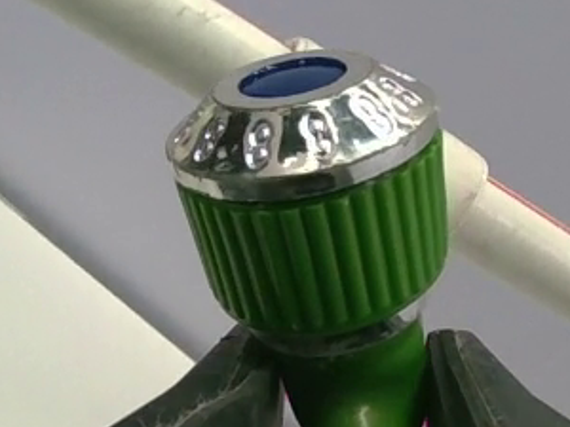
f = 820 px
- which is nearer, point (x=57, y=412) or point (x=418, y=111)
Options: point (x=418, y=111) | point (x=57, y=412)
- point (x=418, y=111)
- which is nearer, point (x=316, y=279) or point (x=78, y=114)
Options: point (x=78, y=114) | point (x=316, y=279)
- point (x=316, y=279)
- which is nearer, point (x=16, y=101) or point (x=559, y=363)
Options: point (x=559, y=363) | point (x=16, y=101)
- point (x=559, y=363)
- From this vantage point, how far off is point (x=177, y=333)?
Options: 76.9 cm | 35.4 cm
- 76.9 cm
